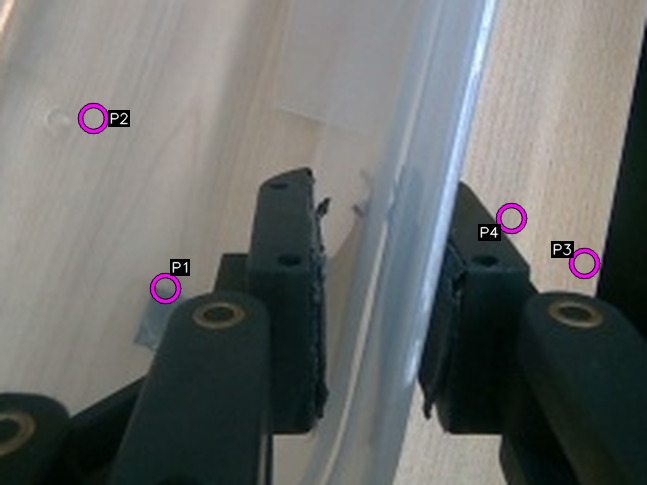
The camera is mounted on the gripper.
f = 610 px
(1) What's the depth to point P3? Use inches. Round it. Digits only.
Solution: 7
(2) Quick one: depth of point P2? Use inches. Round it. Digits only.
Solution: 6
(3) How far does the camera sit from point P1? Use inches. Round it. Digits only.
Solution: 6
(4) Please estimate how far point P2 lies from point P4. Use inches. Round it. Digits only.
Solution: 5
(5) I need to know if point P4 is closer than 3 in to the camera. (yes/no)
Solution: no
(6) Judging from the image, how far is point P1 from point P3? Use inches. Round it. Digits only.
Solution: 5
